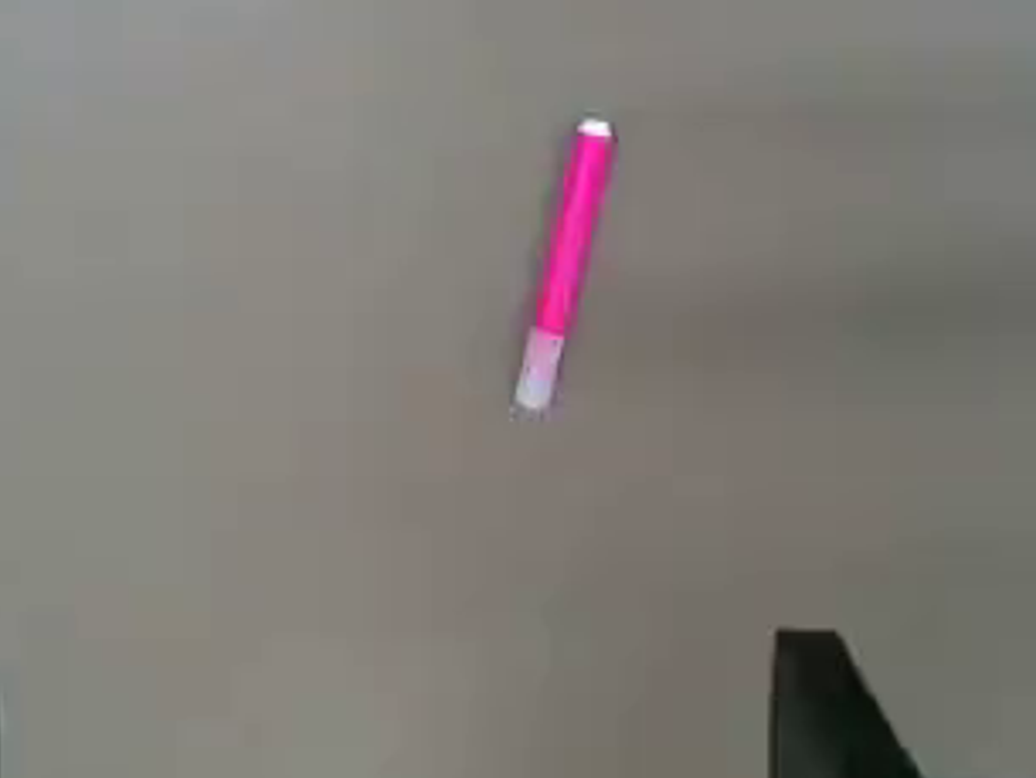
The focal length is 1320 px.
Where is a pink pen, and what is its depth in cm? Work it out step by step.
Pixel: (585, 171)
Edge pixels: (527, 412), (601, 119)
Apparent size = √((601 − 527)² + (412 − 119)²) = 302 px
True size ≈ 13.6 cm
Depth = focal length × true size / apparent size = 1320 × 13.6 / 302 = 59.4 cm
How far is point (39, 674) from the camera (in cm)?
62.7
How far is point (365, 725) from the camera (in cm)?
62.9
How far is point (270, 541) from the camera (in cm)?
61.5
